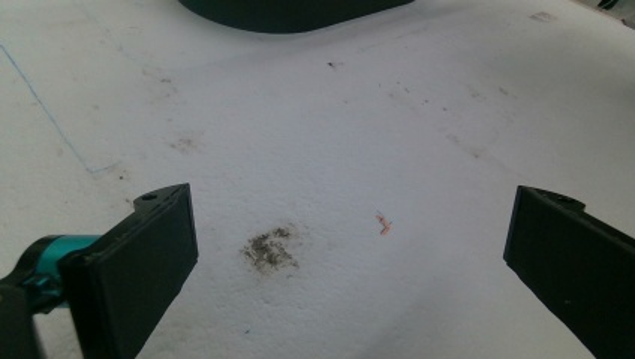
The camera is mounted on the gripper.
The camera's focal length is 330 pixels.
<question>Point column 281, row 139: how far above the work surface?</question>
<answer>0.0 centimeters.</answer>
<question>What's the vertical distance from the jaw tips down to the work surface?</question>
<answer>3.9 centimeters.</answer>
